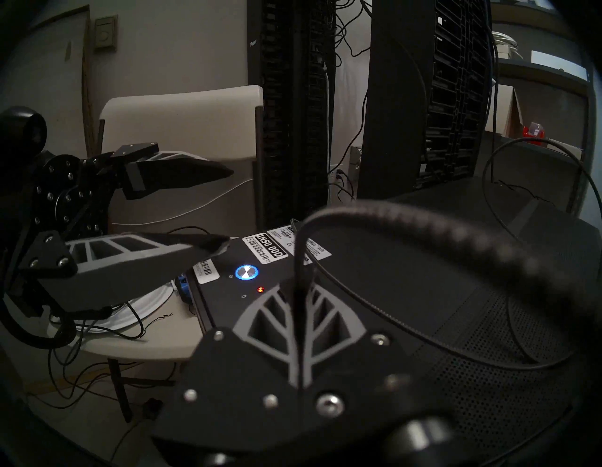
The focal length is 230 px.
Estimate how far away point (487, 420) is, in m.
0.076
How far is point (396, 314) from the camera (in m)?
0.142
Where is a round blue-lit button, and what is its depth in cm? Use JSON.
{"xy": [245, 273], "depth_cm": 17.7}
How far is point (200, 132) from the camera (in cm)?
60.5
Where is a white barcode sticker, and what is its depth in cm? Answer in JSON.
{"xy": [264, 247], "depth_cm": 21.2}
